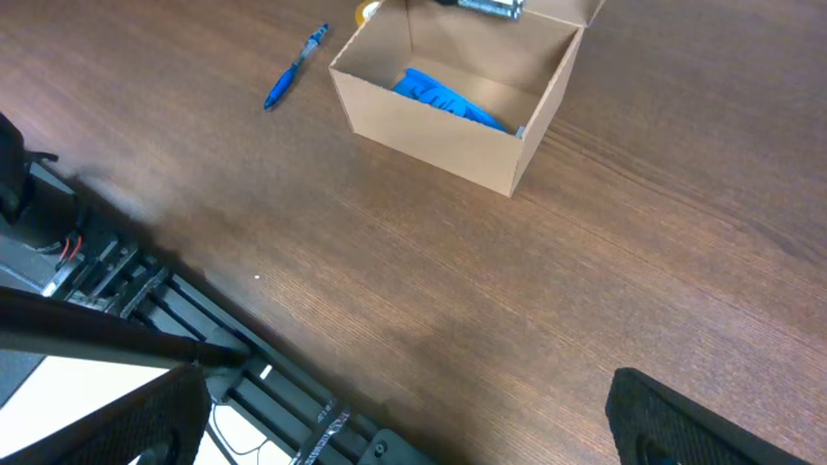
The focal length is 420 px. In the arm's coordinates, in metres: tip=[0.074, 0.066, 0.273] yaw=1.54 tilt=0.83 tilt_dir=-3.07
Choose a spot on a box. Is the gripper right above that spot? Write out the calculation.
Box: at (500, 58)
Where the gripper would land: (446, 401)
Gap right in the picture ≈ 0.068 m
Gap up in the picture ≈ 0.345 m
Picture right, in the arm's axes = (cos(yaw), sin(yaw)) = (cos(1.54), sin(1.54)) = (0.031, 1.000)
Picture up, in the arm's axes = (-sin(yaw), cos(yaw)) = (-1.000, 0.031)
Move = gap right × picture right + gap up × picture up = 0.068 × (0.031, 1.000) + 0.345 × (-1.000, 0.031) = (-0.343, 0.079) m
New position = tip + move = (0.074, 0.066) + (-0.343, 0.079) = (-0.269, 0.145) m
Distance to move = √((-0.343)² + 0.079²) = 0.352 m
Lined up (within 0.02 m)? 0.352 ≥ 0.02, so no
